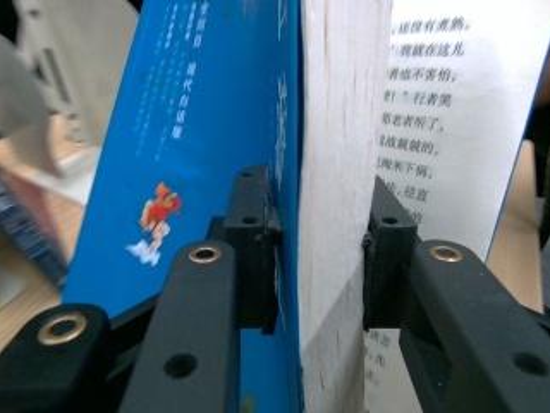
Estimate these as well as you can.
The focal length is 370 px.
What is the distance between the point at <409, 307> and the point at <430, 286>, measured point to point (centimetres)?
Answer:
1.4cm.
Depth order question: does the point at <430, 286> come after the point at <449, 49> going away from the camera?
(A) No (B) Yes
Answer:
(A)
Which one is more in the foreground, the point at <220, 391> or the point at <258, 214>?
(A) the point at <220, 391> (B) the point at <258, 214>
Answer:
(A)
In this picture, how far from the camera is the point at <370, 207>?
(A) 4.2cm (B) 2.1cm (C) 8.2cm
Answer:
(C)
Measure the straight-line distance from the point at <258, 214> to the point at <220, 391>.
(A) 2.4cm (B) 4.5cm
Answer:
(B)
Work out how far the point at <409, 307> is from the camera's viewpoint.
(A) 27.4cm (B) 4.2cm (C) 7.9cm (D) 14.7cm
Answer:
(C)
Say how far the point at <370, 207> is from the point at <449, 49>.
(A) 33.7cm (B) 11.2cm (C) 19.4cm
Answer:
(B)
